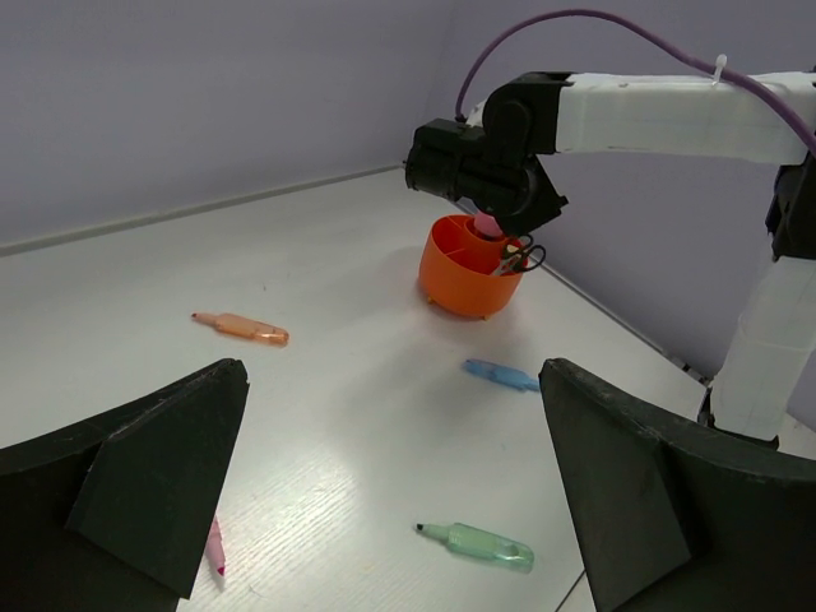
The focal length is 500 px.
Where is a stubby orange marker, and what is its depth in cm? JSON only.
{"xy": [227, 324], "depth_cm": 59.4}
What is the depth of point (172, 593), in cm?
10.6
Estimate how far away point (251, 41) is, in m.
0.686
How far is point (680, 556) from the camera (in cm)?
7.5
